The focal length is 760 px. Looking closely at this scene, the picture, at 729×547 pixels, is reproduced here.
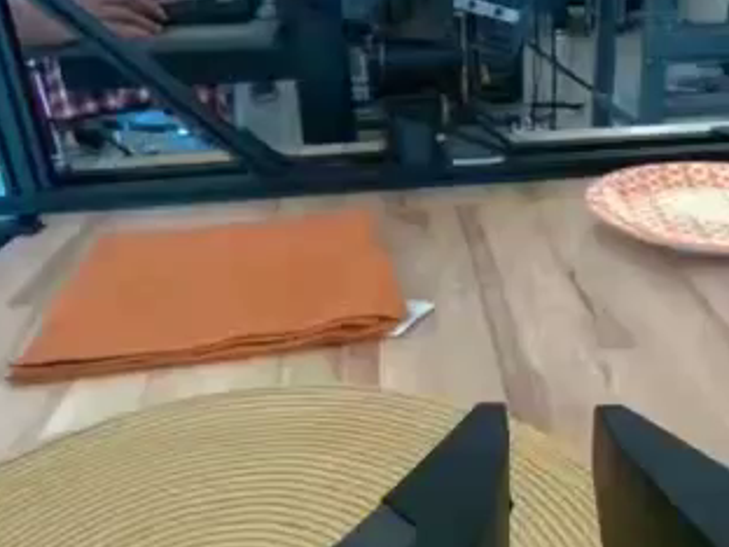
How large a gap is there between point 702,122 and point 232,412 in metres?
0.669

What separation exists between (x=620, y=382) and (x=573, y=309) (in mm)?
89

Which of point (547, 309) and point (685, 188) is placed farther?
point (685, 188)

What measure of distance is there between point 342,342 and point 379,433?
0.345 feet

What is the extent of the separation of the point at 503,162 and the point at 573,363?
14.04 inches

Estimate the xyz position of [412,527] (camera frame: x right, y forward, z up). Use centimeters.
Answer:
(0.4, 6.9, -2.3)

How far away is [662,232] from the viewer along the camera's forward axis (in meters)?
0.561

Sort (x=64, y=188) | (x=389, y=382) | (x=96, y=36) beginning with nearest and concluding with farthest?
(x=389, y=382)
(x=96, y=36)
(x=64, y=188)

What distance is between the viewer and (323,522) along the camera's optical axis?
13.08 inches

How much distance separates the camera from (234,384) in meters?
0.450

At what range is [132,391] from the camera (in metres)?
0.453

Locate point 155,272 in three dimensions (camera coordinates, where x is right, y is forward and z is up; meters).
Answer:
(-0.153, 0.604, 0.000)

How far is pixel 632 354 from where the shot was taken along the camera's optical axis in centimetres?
43.1

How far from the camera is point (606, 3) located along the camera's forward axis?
2.953m

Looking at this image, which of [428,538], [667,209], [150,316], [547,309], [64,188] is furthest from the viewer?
[64,188]

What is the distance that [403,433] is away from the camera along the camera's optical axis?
38.5 cm

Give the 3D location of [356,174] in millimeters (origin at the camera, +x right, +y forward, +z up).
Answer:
(-5, 758, 95)

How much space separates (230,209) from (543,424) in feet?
1.436

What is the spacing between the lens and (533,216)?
0.655 m

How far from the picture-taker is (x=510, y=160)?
0.750m

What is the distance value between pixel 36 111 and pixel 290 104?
16.50 inches

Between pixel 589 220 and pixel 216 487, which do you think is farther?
pixel 589 220

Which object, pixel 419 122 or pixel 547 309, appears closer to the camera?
pixel 547 309
